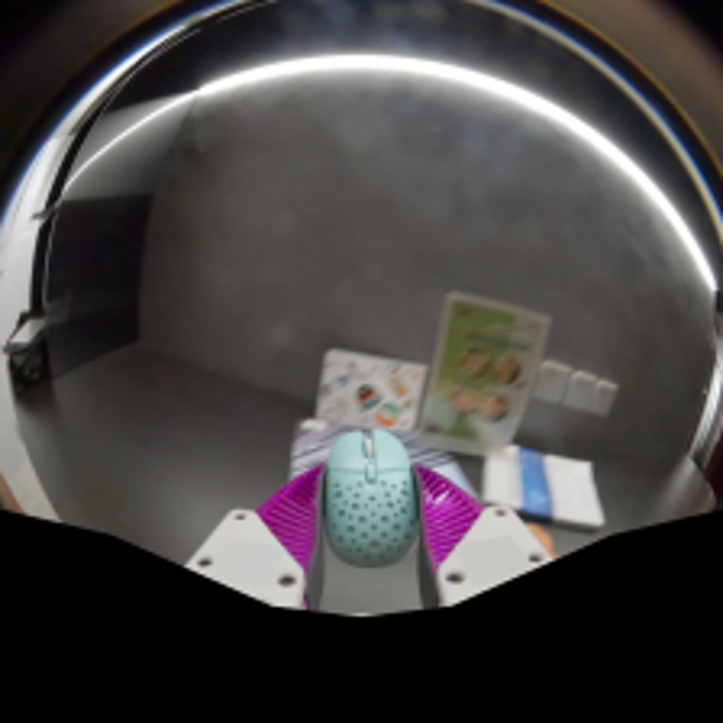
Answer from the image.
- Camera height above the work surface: 322 millimetres
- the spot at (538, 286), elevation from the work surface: 386 millimetres
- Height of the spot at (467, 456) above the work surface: 0 millimetres
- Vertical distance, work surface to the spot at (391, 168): 559 millimetres
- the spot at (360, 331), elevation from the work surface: 191 millimetres
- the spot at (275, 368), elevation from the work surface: 58 millimetres
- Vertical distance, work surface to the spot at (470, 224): 469 millimetres
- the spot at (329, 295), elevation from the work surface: 254 millimetres
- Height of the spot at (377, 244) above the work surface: 380 millimetres
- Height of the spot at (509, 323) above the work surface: 293 millimetres
